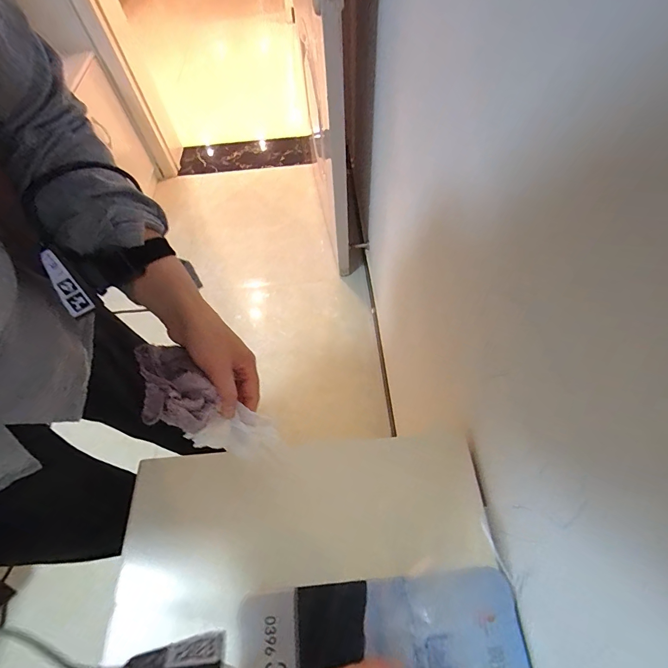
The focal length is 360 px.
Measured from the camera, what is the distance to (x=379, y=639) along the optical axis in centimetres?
38.0

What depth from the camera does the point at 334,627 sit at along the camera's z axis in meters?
0.40

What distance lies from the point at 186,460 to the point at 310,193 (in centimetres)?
156.7

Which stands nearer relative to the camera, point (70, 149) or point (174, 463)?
point (70, 149)

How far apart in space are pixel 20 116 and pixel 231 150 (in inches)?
80.60

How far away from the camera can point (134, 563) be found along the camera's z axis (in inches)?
17.14

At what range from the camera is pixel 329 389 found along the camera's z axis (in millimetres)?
1312

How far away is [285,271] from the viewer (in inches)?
64.26

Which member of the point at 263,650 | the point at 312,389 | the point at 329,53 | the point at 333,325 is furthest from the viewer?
the point at 333,325

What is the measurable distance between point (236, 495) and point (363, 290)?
3.713 ft

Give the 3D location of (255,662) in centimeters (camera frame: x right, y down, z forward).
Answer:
(-8.3, 34.7, 38.4)

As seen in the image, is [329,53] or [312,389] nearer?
[329,53]

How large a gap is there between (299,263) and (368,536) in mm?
1344

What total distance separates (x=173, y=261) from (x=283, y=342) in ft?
3.48

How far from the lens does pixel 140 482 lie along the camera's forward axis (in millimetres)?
472

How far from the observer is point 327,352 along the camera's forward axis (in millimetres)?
1388

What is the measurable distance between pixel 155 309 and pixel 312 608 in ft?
1.21

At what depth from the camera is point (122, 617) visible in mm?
406

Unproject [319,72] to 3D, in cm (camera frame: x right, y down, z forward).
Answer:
(-3.7, -68.0, 94.5)

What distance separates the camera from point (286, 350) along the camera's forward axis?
1.40 m

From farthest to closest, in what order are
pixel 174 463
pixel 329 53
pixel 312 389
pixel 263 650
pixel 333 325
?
pixel 333 325 > pixel 312 389 > pixel 329 53 > pixel 174 463 > pixel 263 650

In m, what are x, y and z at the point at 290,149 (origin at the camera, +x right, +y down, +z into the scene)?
(-0.246, -1.034, 2.043)
